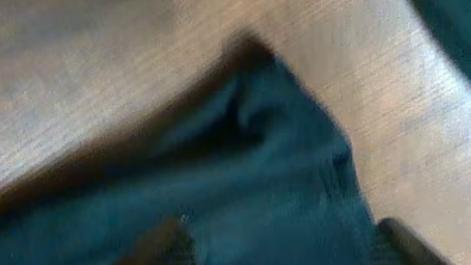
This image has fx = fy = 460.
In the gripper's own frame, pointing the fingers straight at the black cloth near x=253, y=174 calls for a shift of 1 centimeter to the left and 4 centimeters down.
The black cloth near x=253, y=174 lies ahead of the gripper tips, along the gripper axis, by 7 centimeters.
